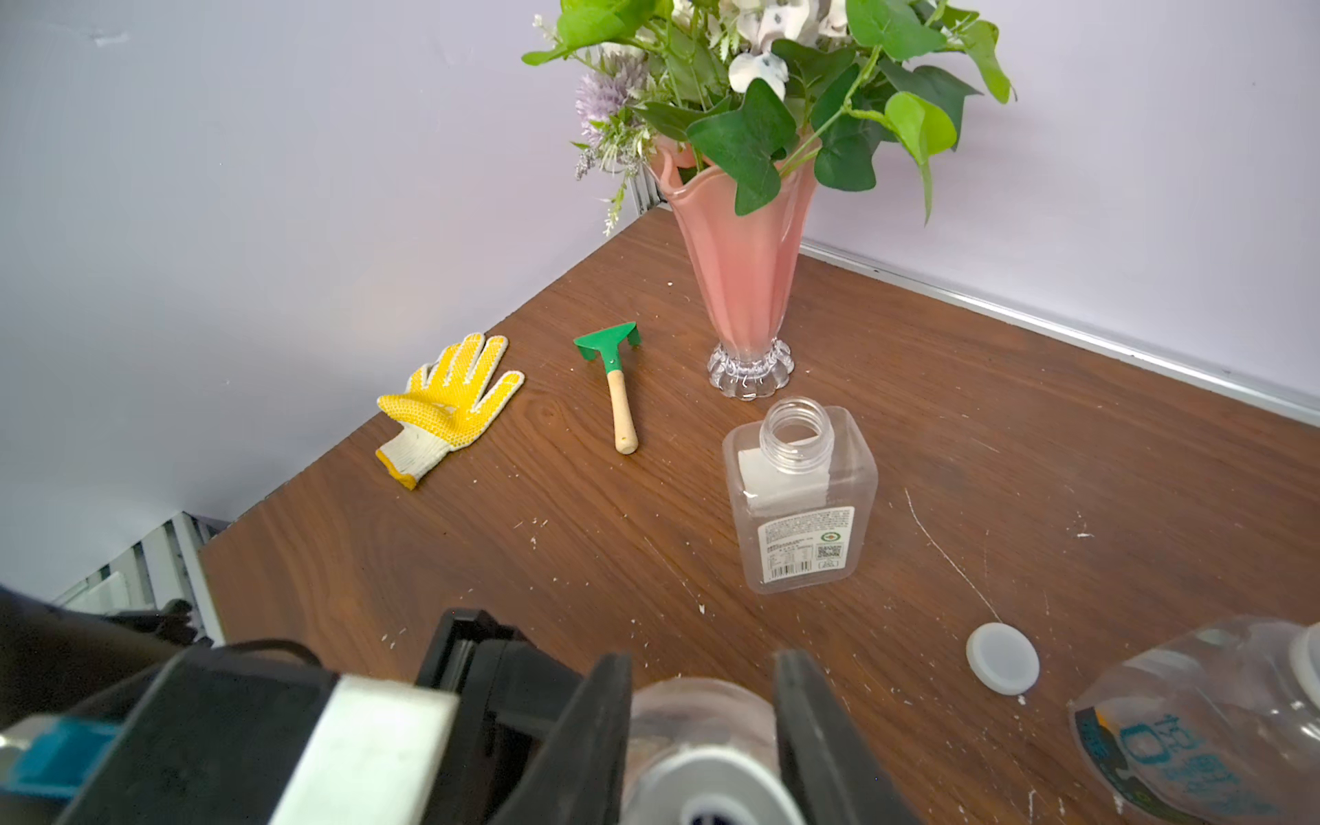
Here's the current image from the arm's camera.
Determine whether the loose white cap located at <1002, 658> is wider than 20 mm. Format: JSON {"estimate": true}
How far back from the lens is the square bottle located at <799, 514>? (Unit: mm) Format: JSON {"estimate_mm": 281}
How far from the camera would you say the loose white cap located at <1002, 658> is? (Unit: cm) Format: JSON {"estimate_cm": 31.6}
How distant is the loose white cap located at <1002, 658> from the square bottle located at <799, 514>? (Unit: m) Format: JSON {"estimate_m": 0.180}
